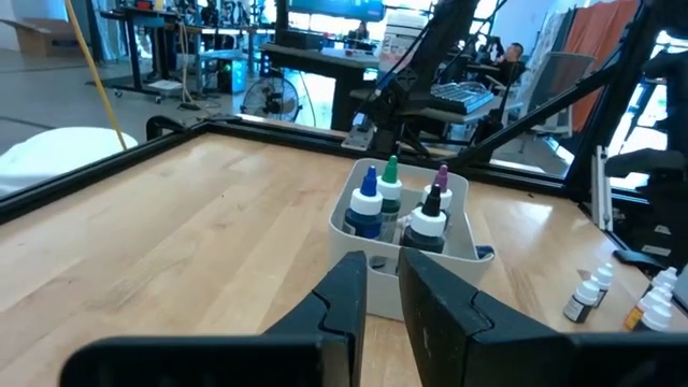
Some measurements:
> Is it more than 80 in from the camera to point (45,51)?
Yep.
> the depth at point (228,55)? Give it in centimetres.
~402.2 cm.
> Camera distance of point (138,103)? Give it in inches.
~139.2 in.
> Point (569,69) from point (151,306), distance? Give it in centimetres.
~326.8 cm.
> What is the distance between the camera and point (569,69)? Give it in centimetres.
~270.5 cm.
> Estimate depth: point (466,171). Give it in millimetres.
~658 mm.
